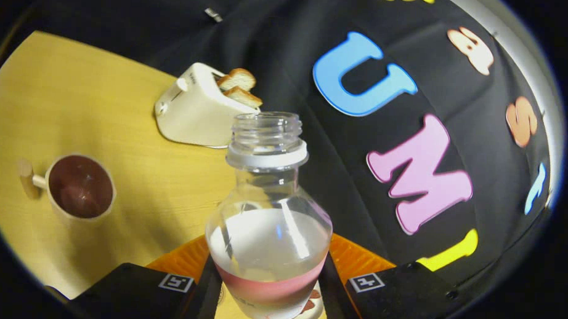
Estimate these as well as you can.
line length the cream toaster seen at (198, 112) to the bottle seen at (268, 226) - 34.6cm.
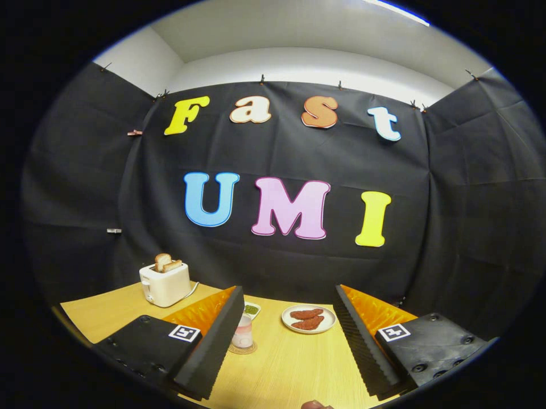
line length the white toaster seen at (165, 284) to the small dish seen at (252, 309) - 35.2cm.
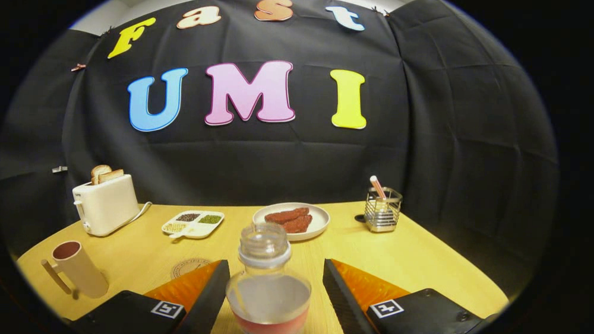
line length the table seen at (430, 258) to the bottle seen at (268, 294) - 35.1cm.
